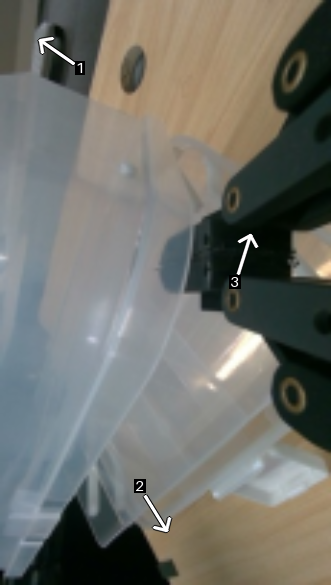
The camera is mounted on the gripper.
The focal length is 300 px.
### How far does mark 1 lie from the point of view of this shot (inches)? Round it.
58 inches

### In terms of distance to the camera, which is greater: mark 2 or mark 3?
mark 2

